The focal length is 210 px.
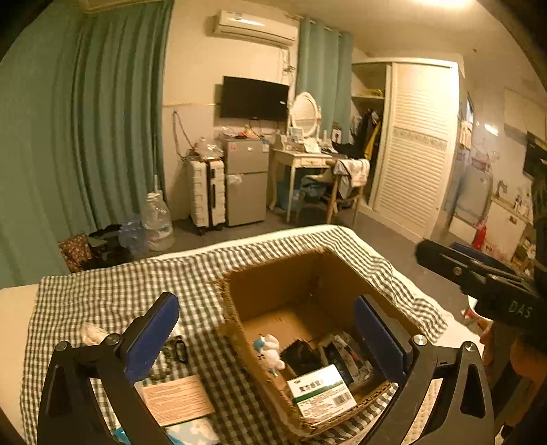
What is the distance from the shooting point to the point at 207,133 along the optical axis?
1844 millimetres

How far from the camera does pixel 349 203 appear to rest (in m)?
2.559

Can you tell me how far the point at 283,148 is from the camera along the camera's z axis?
2043mm

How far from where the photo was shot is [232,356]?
0.328 metres

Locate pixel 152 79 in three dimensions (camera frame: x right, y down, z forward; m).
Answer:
(-1.077, -1.330, 1.376)

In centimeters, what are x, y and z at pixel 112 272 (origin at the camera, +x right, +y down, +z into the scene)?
(-41.3, 12.2, 41.9)

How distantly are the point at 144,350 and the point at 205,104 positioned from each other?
2.107m

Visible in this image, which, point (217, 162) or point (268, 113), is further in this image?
point (268, 113)

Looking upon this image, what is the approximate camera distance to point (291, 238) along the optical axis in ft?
2.208

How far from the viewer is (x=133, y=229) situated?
1.396 meters

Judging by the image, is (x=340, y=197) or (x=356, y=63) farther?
(x=356, y=63)

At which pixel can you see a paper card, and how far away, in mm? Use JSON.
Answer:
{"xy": [177, 400], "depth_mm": 213}

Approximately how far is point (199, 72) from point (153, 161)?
969mm

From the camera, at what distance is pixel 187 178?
183.4 cm

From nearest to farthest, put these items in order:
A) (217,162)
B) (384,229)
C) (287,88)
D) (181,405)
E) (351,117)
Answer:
1. (181,405)
2. (217,162)
3. (287,88)
4. (384,229)
5. (351,117)

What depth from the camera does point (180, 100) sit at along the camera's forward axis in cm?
159.2

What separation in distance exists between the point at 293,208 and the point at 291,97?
4.127 feet

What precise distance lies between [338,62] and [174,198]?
258.1 centimetres
